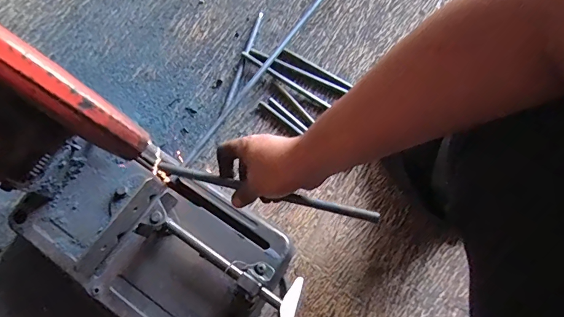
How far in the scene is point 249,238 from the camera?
2.093 feet

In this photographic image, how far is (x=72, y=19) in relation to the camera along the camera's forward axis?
0.893 m

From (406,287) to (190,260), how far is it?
367 millimetres

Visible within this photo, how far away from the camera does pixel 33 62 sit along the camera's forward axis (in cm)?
27.9

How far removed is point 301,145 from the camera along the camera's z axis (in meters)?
0.368

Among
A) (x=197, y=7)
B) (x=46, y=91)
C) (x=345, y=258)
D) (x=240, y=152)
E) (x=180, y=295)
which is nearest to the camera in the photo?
(x=46, y=91)

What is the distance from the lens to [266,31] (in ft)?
2.772

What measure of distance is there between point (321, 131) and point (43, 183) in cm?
52.2

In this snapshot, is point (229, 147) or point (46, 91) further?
point (229, 147)

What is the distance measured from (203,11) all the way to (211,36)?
7.0 centimetres

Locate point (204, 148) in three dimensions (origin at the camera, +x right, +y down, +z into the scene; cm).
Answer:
(-15.2, -1.9, 76.8)

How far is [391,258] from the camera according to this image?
2.235ft

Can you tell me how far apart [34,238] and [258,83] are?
19.30 inches

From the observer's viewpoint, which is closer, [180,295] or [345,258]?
[180,295]

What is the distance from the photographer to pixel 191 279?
62.1 centimetres

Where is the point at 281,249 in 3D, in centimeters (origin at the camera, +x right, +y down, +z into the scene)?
(0.0, 14.8, 63.3)

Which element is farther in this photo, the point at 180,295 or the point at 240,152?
the point at 180,295

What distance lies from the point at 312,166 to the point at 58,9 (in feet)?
2.765

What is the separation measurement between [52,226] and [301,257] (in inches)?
16.97

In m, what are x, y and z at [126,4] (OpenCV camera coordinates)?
(-0.360, -0.356, 0.901)

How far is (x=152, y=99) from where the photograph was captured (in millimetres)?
809

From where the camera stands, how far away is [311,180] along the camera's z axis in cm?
38.8

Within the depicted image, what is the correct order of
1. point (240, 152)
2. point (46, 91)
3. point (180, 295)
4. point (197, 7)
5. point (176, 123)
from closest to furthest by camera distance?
point (46, 91) → point (240, 152) → point (180, 295) → point (176, 123) → point (197, 7)
